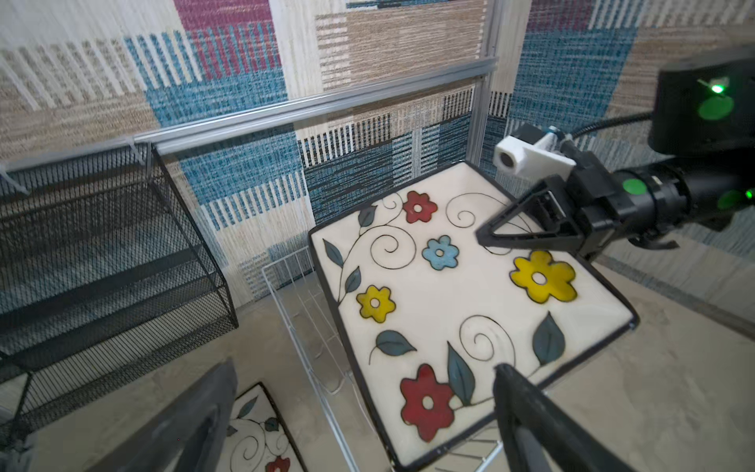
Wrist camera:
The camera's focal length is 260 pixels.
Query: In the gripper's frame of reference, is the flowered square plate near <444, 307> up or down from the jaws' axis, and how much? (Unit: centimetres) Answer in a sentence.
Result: It's 7.1cm down.
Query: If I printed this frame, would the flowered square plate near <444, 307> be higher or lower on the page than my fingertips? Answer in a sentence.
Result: In the frame, the flowered square plate near <444, 307> appears higher than the fingertips.
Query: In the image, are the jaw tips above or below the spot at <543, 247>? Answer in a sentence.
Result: In the image, the jaw tips are below the spot at <543, 247>.
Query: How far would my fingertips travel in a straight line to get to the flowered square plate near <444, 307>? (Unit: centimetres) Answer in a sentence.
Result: The flowered square plate near <444, 307> is 15.2cm away.
